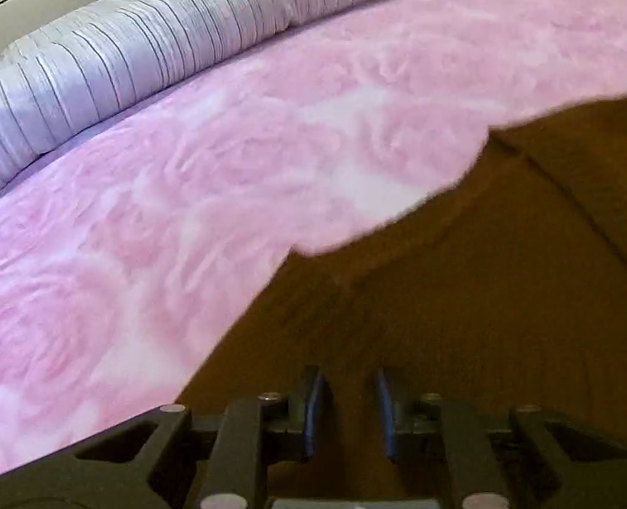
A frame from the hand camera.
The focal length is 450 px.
1. ok so the bed at (x=65, y=259) and point (x=387, y=255), which one is further away from the camera in this shot
Return JSON.
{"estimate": "bed at (x=65, y=259)"}
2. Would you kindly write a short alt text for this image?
A dark gripper hovers over a brown garment lying on a pink rose-patterned cover.
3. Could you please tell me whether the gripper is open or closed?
The gripper is partly open, with a gap between its two fingers.
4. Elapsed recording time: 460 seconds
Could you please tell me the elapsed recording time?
460 seconds
5. Taking 30 cm as the threshold, is the brown garment at (x=484, y=295) beyond it from the camera? Return JSON.
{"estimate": false}
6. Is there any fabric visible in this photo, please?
Yes, there is.
7. At what distance from the camera does the quilt at (x=83, y=55) appear, in centimeters? Return JSON.
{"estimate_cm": 35.1}
8. What is the distance between the bed at (x=65, y=259) and point (x=341, y=54), measured point to point, in centimeters? Return JSON.
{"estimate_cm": 30.2}
